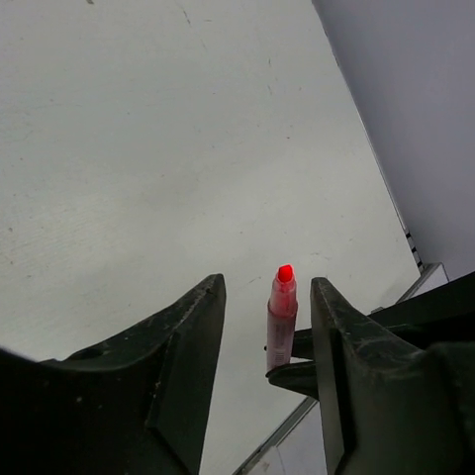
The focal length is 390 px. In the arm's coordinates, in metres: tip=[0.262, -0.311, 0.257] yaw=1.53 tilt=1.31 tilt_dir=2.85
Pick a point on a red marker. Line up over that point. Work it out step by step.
Red marker: pixel (282, 302)
Spot straight below the gripper: (76, 329)
Gap right in the image ≈ -0.003 m
Gap up in the image ≈ -0.009 m (measured parallel to the ground, though from here the point appears above the landing spot)
Image right, in the arm's axes = (cos(yaw), sin(yaw)) = (cos(1.53), sin(1.53)) = (0.041, 0.999)
Image up, in the arm's axes = (-sin(yaw), cos(yaw)) = (-0.999, 0.041)
Move = gap right × image right + gap up × image up = -0.003 × (0.041, 0.999) + (-0.009) × (-0.999, 0.041) = (0.009, -0.003) m
Target = tip + move = (0.262, -0.311) + (0.009, -0.003) = (0.271, -0.314) m
Distance to move = √(0.009² + (-0.003)²) = 0.009 m
Already lined up (within 0.02 m)? 0.009 < 0.02, so yes
